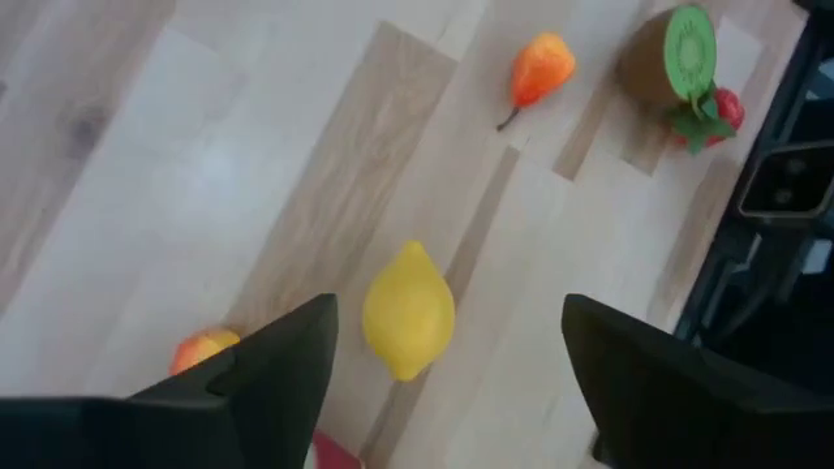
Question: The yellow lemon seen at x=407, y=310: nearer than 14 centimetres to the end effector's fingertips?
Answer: yes

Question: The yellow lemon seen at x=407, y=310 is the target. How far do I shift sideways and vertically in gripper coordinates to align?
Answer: left by 1.6 centimetres, then down by 3.8 centimetres

